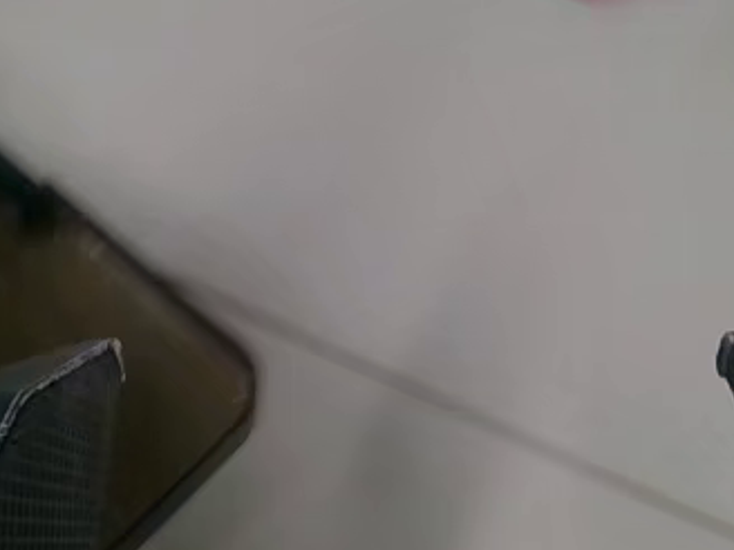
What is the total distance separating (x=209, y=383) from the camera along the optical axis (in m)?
0.200

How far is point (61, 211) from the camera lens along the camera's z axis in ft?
0.734

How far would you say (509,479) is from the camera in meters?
0.224

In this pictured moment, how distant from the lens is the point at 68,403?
8.3 cm

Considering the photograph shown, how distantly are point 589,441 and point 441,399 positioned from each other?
40mm

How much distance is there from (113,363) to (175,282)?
14.4 cm

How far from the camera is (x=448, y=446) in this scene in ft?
0.745

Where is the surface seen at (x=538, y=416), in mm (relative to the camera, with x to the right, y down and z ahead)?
(45, 38, 239)

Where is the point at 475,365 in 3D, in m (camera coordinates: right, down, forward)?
(0.030, 0.025, 0.246)

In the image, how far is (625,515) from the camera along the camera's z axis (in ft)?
0.723

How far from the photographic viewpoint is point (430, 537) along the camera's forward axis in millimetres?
208

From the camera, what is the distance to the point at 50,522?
0.076m

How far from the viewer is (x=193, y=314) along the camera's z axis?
0.705ft

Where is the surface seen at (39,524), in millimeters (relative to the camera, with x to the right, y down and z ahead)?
(-28, 21, 73)
